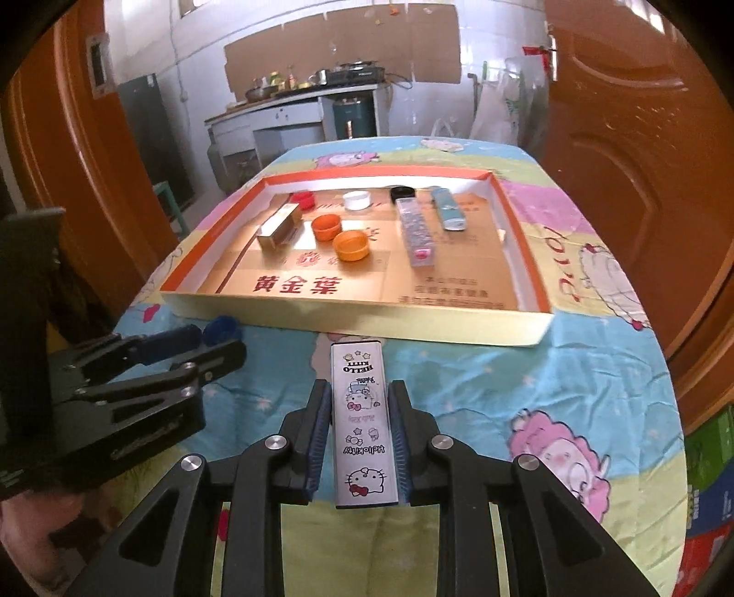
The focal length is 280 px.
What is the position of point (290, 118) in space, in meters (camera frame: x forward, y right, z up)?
(1.378, -0.436, 1.188)

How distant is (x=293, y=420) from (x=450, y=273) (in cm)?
16.9

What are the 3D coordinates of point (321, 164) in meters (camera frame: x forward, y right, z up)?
(0.451, -0.071, 0.267)

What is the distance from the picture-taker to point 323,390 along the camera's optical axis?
11.2 centimetres

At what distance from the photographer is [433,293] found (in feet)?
0.665

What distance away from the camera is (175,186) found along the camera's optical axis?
2.084 metres

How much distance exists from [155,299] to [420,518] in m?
0.306

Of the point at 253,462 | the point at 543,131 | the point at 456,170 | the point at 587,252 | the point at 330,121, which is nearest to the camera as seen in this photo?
the point at 253,462

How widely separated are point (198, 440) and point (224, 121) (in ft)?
6.748

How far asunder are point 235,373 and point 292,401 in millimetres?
50

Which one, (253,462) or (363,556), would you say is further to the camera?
(363,556)

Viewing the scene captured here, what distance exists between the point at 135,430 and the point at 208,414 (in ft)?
0.294

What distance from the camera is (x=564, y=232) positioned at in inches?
9.77

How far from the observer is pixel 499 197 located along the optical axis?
255 millimetres

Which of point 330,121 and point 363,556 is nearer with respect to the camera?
point 363,556

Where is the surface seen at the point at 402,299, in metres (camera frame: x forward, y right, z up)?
(0.203, 0.029, 0.011)

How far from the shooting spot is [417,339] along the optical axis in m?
0.178

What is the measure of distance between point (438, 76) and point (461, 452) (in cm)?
216.2

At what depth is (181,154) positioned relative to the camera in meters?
2.041

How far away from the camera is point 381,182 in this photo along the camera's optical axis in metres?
0.322

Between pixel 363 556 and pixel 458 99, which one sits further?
pixel 458 99

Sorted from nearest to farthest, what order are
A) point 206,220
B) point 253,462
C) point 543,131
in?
1. point 253,462
2. point 206,220
3. point 543,131

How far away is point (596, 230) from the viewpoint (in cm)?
52.1
